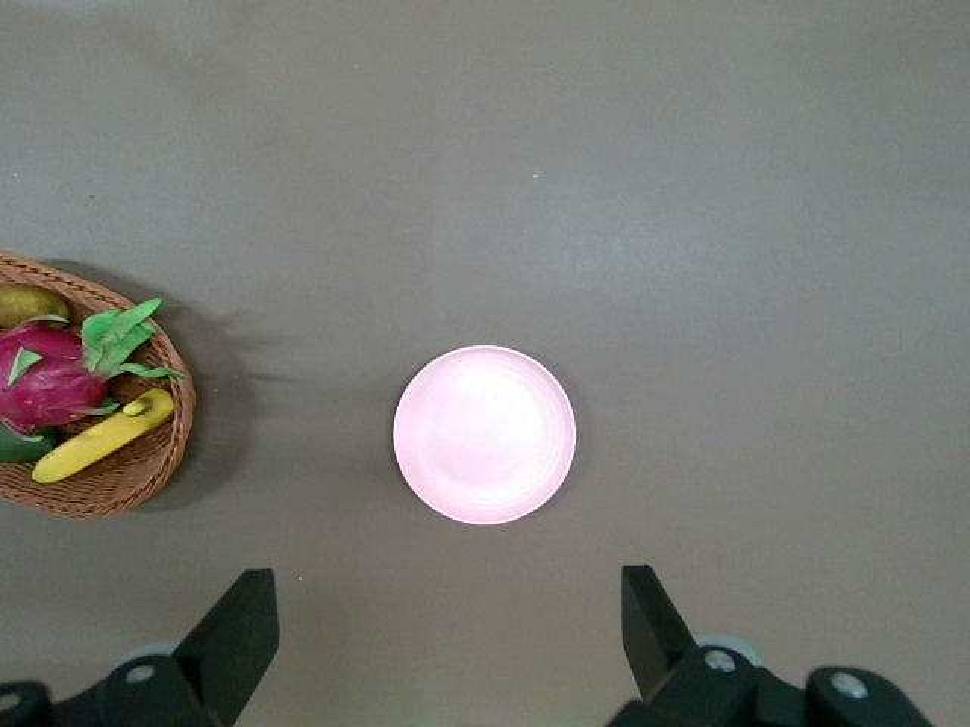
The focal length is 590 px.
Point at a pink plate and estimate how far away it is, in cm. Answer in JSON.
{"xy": [485, 435], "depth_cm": 65.0}
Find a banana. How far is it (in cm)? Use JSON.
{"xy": [103, 439], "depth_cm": 60.4}
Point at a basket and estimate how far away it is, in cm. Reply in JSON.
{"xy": [137, 473], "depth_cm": 63.2}
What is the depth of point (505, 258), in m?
0.638
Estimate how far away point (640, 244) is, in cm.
63.4
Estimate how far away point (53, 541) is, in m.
0.678
